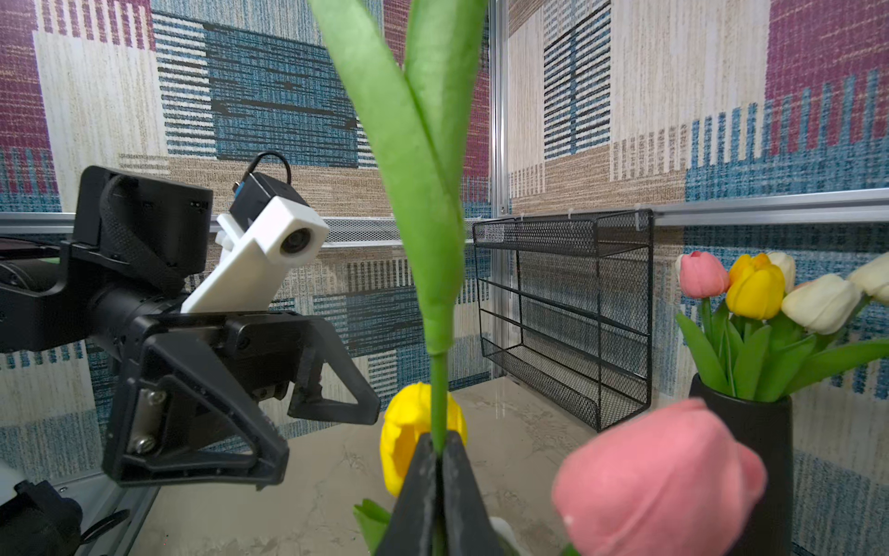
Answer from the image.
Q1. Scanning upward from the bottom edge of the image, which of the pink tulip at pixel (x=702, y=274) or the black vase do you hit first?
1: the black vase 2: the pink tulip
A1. 1

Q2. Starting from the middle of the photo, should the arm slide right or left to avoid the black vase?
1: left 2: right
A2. 1

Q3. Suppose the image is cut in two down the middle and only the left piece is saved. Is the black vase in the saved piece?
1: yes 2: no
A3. 2

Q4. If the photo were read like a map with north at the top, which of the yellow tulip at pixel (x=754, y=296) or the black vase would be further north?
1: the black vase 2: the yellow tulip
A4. 2

